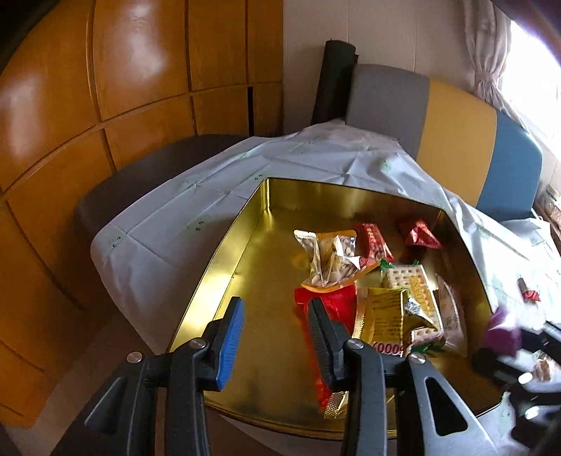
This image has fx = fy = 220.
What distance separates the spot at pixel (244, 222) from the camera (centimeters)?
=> That's 24.6 centimeters.
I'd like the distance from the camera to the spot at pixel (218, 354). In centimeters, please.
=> 7.3 centimeters from the camera.
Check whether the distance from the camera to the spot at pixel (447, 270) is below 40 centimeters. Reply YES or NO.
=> YES
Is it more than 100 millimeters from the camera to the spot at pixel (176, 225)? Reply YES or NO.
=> YES
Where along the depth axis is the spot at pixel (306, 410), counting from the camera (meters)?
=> 0.133 meters from the camera.
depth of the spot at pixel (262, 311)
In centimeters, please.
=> It's about 20.2 centimeters away.
